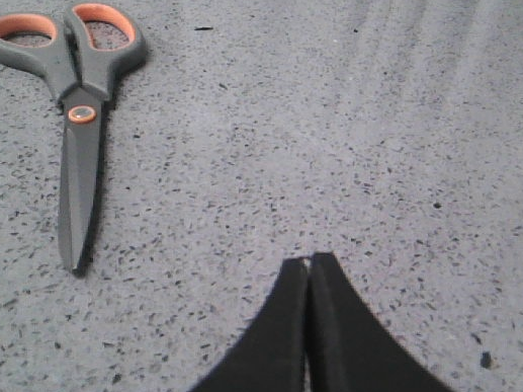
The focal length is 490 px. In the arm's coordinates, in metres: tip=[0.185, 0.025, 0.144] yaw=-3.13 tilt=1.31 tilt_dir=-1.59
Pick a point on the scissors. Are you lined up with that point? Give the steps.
Scissors: pixel (81, 90)
Spot straight below the gripper: (300, 385)
Gap right in the image ≈ -0.102 m
Gap up in the image ≈ 0.130 m
Image right, in the arm's axes = (cos(yaw), sin(yaw)) = (cos(-3.13), sin(-3.13)) = (-1.000, -0.012)
Image up, in the arm's axes = (-sin(yaw), cos(yaw)) = (0.012, -1.000)
Move = gap right × image right + gap up × image up = -0.102 × (-1.000, -0.012) + 0.130 × (0.012, -1.000) = (0.104, -0.129) m
Target = tip + move = (0.185, 0.025) + (0.104, -0.129) = (0.289, -0.104) m
Distance to move = √(0.104² + (-0.129)²) = 0.166 m
Lined up (within 0.02 m)? 0.166 ≥ 0.02, so no
